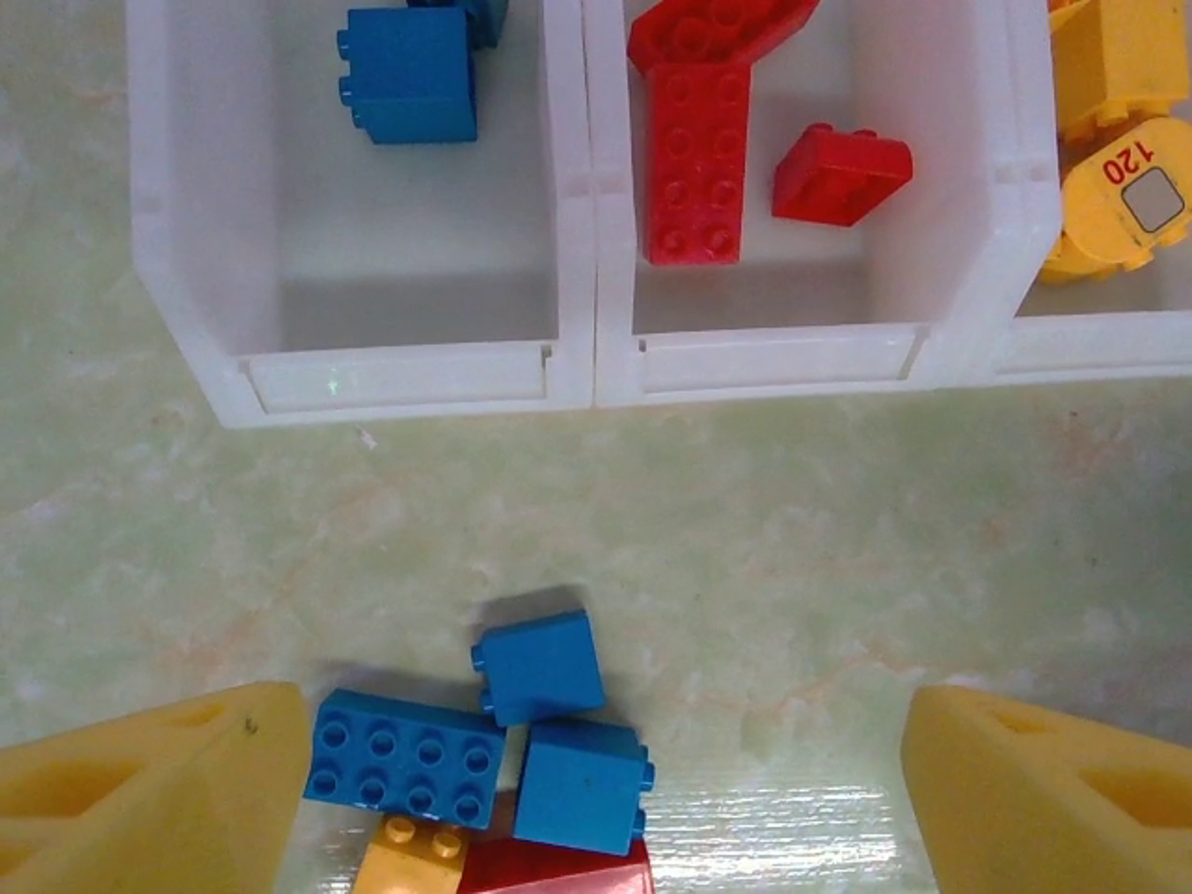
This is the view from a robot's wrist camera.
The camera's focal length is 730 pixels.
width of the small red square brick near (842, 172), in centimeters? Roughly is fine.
Just about 5 centimeters.
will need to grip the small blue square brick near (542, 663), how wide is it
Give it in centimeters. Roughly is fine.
I'd estimate 4 centimeters.
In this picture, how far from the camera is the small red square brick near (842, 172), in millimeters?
I'd estimate 237 millimeters.
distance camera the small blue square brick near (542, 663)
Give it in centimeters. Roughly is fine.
Estimated at 25 centimeters.
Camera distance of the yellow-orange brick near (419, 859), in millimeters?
Estimated at 234 millimeters.
